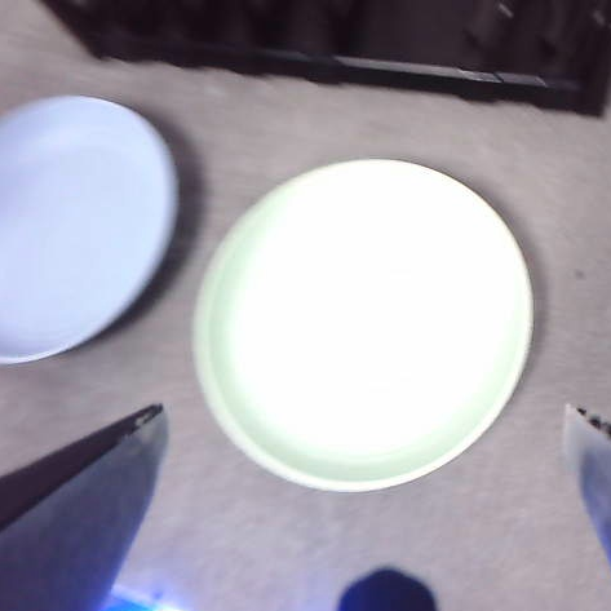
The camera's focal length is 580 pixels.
To find the blue plate at pixel column 53, row 227 in a copy of this photo flipped top-to-bottom, should you look on the right or left?
Answer: left
After exchanging the two side halves of this picture, would the right half contain the part of the blue plate at pixel column 53, row 227?
Answer: yes
